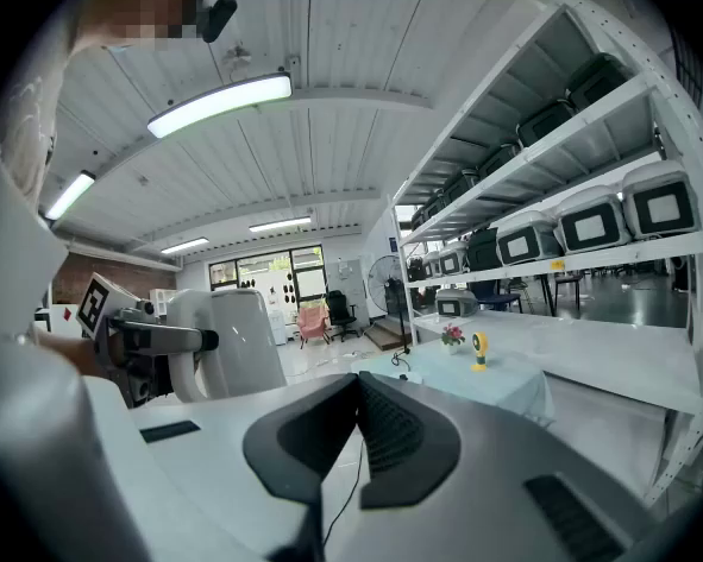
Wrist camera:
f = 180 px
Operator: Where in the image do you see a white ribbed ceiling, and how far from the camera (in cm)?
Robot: (338, 151), 224 centimeters
